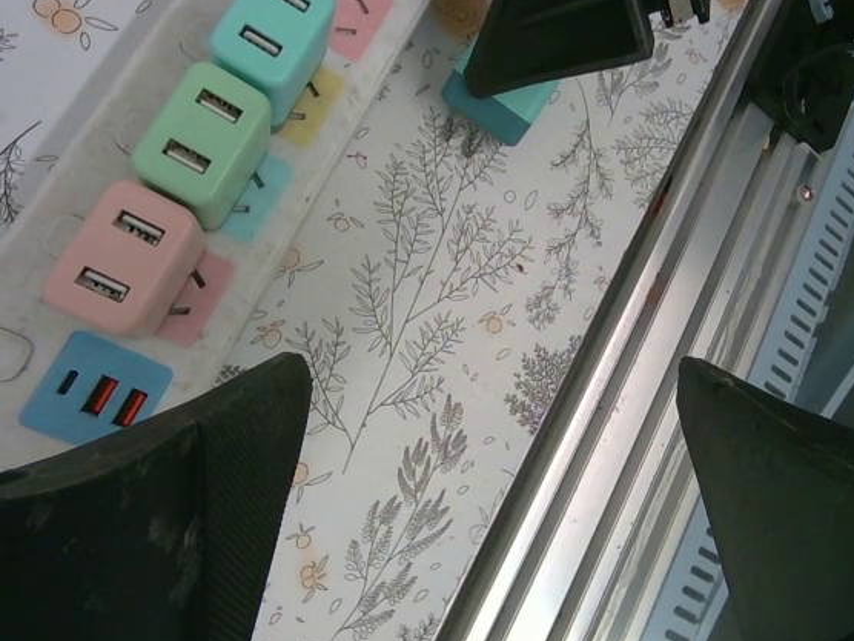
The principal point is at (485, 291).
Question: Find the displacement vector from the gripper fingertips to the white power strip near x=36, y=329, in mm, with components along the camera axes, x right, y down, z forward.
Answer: (-146, -7, 43)

